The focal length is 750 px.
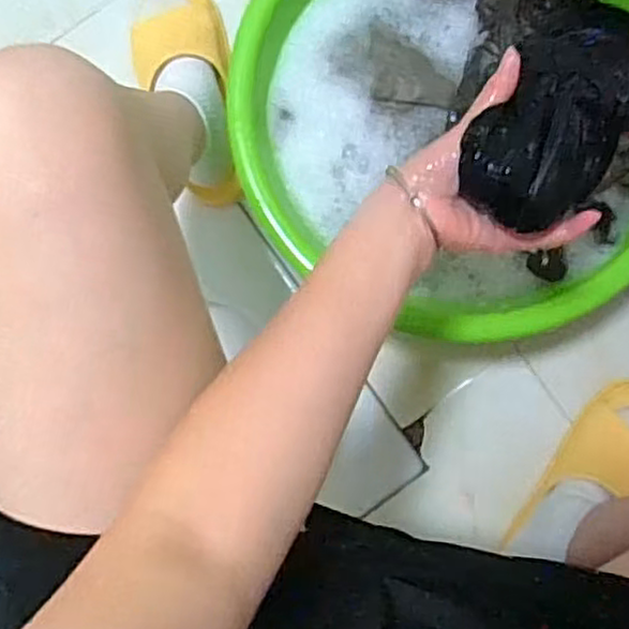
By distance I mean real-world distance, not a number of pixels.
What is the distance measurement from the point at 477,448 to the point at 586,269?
242 millimetres

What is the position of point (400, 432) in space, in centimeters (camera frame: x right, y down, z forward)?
(9.5, 12.7, 82.3)

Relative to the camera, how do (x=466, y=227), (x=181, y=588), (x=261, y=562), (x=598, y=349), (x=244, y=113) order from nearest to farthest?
(x=181, y=588) < (x=261, y=562) < (x=466, y=227) < (x=244, y=113) < (x=598, y=349)

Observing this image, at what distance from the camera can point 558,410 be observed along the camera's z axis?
0.799 metres

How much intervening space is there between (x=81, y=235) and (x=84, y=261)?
1.3 centimetres

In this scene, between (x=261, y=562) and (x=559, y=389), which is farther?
(x=559, y=389)

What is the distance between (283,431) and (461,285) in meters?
0.392

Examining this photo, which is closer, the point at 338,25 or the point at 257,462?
the point at 257,462

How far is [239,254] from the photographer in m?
0.860

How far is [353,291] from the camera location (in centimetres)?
42.8

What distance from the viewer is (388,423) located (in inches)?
32.29

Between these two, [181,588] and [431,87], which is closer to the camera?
[181,588]

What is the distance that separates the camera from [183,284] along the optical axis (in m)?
0.430

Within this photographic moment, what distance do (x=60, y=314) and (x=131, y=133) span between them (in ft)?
0.346

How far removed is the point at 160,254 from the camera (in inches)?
16.08

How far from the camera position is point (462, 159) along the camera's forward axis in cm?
45.3

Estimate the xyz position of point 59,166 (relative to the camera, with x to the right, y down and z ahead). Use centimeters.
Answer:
(-11.7, -6.9, 35.6)

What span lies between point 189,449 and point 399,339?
46.1cm

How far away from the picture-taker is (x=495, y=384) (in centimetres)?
81.1

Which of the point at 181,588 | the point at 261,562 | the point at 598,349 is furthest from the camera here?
the point at 598,349

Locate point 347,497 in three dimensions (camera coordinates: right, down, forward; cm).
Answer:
(3.7, 19.1, 80.7)

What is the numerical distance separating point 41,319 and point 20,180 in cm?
6.7

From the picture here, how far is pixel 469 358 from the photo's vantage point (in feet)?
2.668
